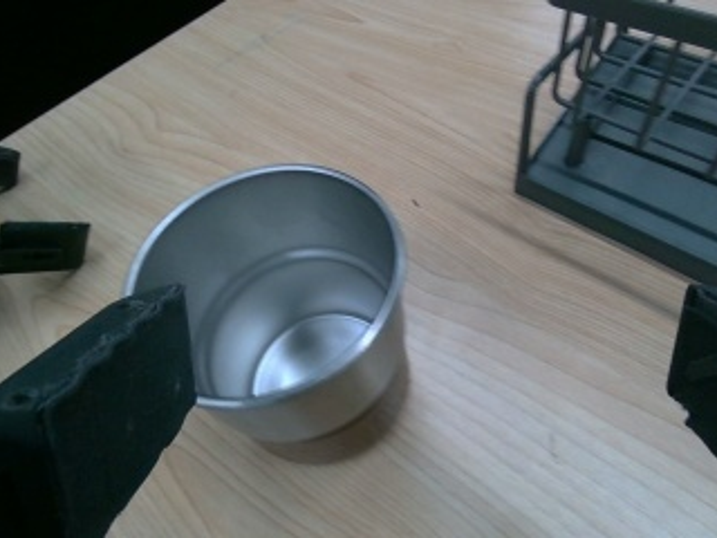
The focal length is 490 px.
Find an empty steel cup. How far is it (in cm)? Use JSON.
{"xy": [285, 299], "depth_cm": 19.8}
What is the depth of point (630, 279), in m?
0.210
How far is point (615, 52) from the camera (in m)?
0.242
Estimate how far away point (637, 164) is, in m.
0.220
